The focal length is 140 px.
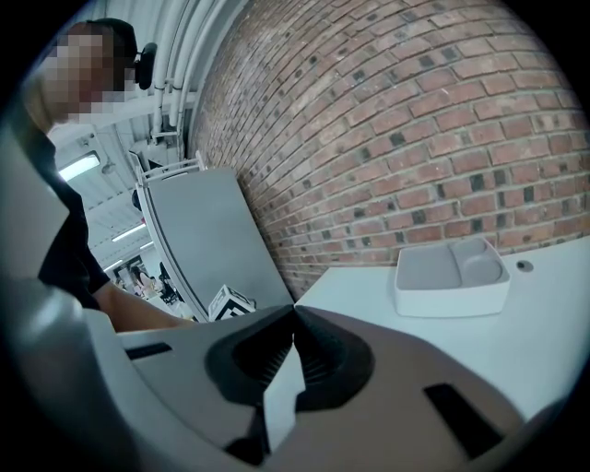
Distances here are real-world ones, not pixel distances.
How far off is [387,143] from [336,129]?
17.2 cm

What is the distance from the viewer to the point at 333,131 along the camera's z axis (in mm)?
398

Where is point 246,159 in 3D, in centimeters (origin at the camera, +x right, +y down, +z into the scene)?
(-30.5, -47.3, 75.5)

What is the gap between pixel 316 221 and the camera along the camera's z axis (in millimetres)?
614

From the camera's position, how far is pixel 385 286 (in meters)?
0.39

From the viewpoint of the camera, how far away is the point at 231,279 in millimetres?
706

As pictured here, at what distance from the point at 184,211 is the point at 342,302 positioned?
0.81 meters

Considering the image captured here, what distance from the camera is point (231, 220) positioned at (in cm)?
75.4

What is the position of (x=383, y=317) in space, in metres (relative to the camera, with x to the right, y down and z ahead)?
(0.220, 0.206, 0.291)

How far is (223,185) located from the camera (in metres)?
0.74

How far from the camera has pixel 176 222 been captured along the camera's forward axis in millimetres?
554

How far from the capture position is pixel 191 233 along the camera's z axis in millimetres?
598

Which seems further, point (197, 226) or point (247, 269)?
point (247, 269)

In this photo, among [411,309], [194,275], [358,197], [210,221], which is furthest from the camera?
[210,221]

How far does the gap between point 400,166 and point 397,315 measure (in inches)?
15.95

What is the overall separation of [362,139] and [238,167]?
2.630ft

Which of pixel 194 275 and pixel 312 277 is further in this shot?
pixel 312 277

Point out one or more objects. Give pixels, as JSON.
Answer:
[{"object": "tray", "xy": [453, 275]}]
